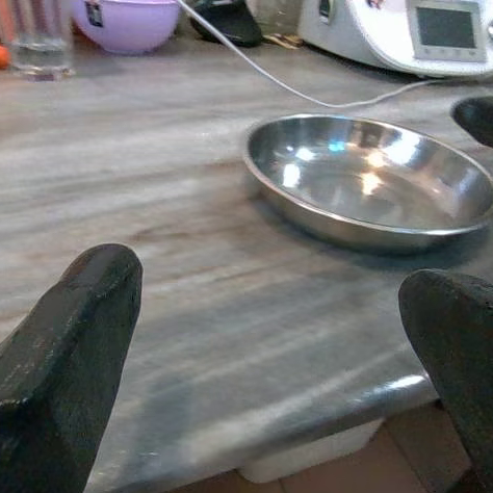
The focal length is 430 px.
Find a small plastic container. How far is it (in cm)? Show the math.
Location: (127, 26)
Edges: (79, 27), (174, 27)
Size in pixels = 174 - 79 = 95 px
True size: about 11.0 cm
Distance from the camera = focal length * true size / size in pixels = 430 * 11.0 / 95 = 49.8 cm
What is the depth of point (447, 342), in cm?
8.5
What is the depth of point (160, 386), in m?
0.142
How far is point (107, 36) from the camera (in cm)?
49.7
